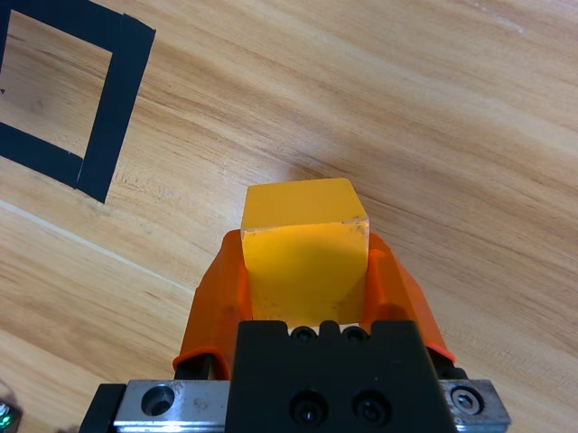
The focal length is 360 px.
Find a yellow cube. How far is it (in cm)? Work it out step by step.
Position in the image: (305, 227)
Edges: (244, 257), (367, 249)
Size in pixels = sqrt((367 - 244)^2 + (257 - 249)^2) = 123 px
True size ≈ 4.0 cm
Distance from the camera = focal length * true size / size in pixels = 360 * 4.0 / 123 = 11.7 cm
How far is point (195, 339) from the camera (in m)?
0.091
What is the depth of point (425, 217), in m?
0.188
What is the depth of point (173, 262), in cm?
21.4
